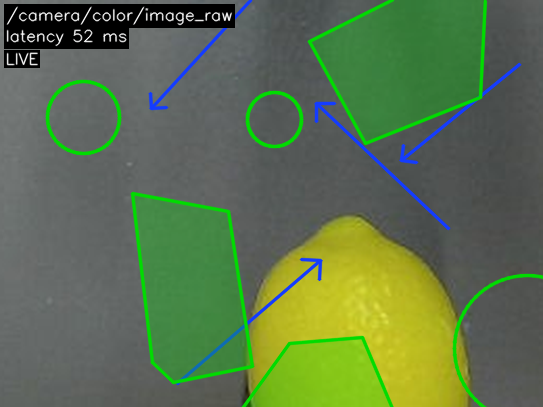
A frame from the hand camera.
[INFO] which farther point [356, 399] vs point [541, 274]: point [541, 274]
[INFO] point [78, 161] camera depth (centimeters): 33.5
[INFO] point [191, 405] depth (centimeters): 32.7
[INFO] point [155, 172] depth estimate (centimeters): 33.5
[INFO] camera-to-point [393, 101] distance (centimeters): 34.0
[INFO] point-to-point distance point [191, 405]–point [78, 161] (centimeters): 9.3
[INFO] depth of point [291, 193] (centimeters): 33.5
